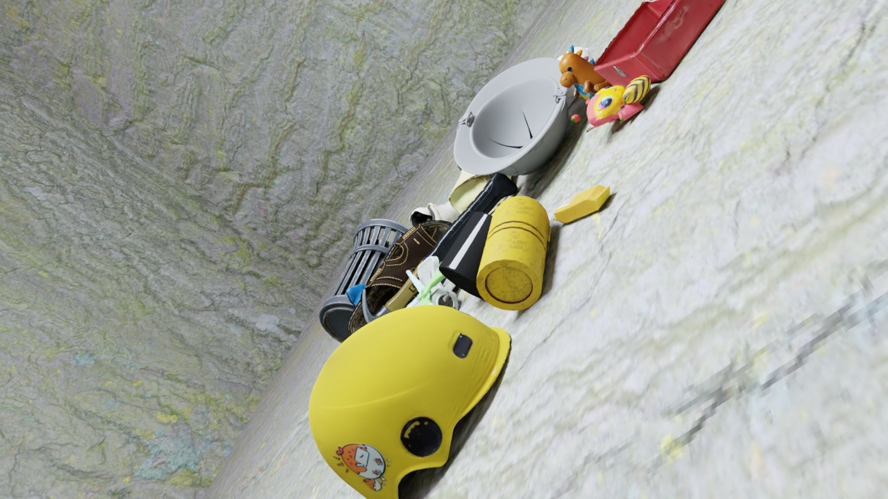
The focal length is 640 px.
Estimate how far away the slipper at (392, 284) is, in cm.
110.1
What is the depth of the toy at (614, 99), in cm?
78.4
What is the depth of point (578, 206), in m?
0.70
